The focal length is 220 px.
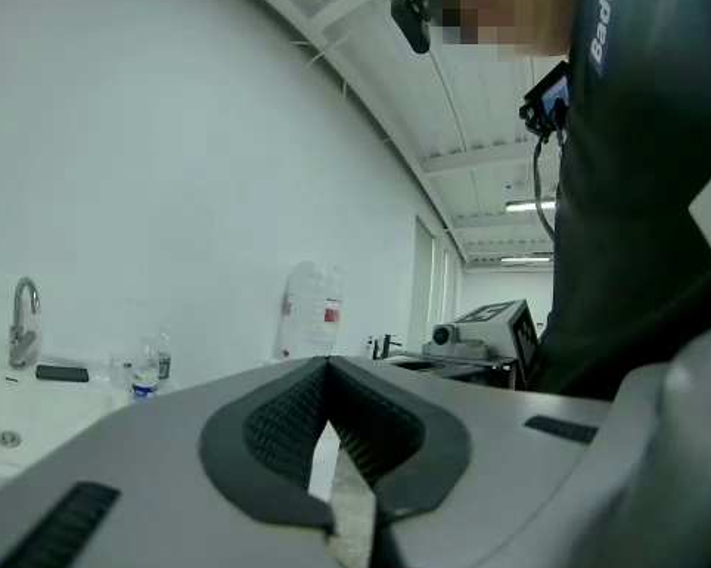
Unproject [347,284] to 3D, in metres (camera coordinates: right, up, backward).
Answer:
(-0.055, -0.001, -1.544)

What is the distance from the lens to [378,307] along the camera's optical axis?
75.82 inches

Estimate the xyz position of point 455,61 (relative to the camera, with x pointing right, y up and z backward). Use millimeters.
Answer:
(920, 1811, -1271)

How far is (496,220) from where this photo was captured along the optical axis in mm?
3652

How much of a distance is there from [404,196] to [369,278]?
1.313 metres

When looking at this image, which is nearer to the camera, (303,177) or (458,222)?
(303,177)

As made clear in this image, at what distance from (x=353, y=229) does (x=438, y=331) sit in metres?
1.432

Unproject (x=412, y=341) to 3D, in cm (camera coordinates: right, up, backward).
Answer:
(69.5, -70.7, -272.5)

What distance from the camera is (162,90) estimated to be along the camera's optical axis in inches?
18.01

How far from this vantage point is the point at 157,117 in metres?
0.474

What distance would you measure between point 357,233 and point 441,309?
275.7 cm

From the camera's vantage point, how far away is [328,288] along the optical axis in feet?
3.399

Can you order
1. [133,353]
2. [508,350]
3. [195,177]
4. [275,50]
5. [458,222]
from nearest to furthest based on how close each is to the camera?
[508,350] < [133,353] < [195,177] < [275,50] < [458,222]

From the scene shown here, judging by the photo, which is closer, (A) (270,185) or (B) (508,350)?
(B) (508,350)

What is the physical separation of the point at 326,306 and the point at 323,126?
4.020 feet

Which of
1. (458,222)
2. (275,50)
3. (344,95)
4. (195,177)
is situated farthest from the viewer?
(458,222)

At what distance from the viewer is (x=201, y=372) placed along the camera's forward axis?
0.726 metres

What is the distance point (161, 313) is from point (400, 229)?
2.215m

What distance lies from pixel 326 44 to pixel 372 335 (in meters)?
2.299

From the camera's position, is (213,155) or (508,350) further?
(213,155)

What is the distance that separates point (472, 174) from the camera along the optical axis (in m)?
2.771

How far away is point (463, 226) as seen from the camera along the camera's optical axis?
12.718 ft

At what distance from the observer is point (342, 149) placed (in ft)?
4.882
